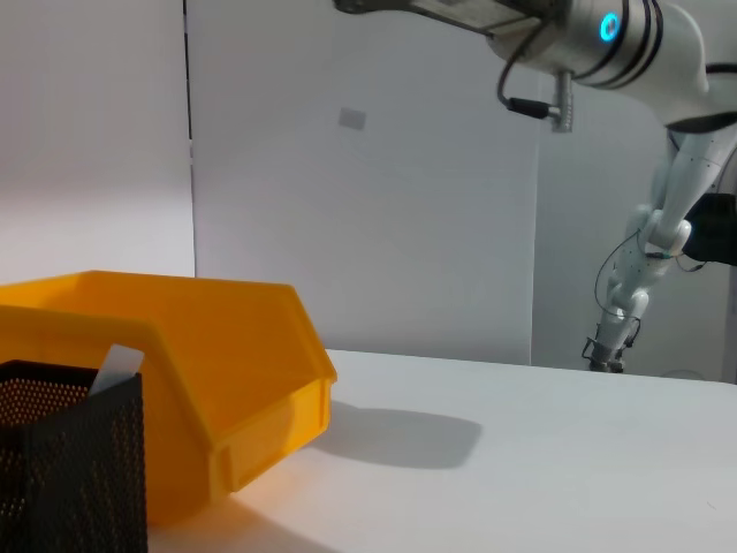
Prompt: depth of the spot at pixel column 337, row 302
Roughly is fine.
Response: 81 cm

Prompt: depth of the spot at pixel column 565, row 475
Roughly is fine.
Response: 46 cm

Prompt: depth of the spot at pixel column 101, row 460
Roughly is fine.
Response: 29 cm

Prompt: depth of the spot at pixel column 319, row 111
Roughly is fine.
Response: 78 cm

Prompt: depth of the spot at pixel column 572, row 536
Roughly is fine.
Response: 38 cm

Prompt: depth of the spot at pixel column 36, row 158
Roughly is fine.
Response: 59 cm

